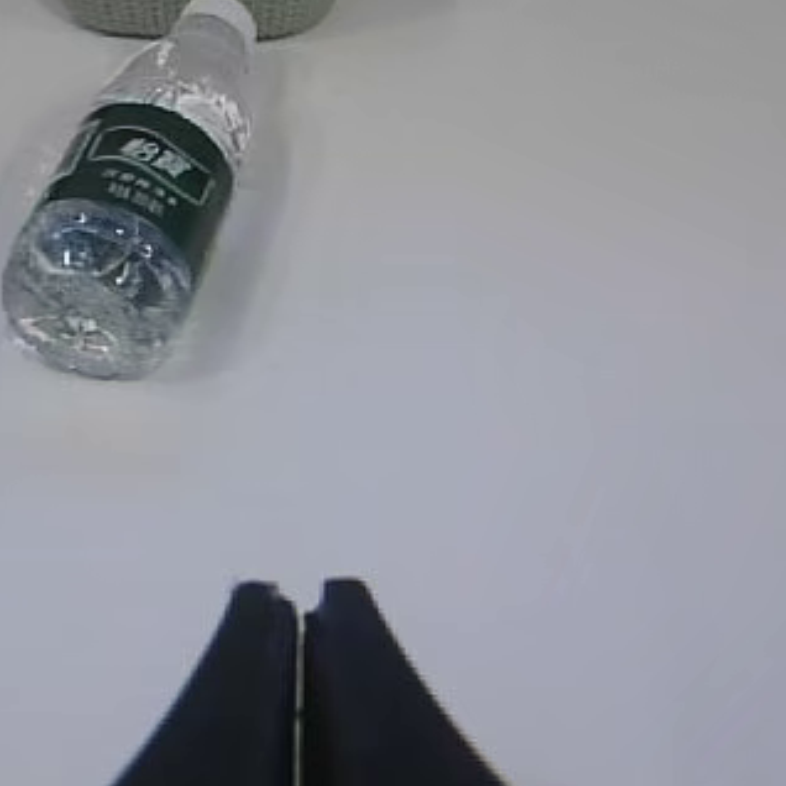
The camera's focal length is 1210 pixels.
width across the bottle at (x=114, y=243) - 5.7 cm
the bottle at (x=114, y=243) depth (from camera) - 39.5 cm
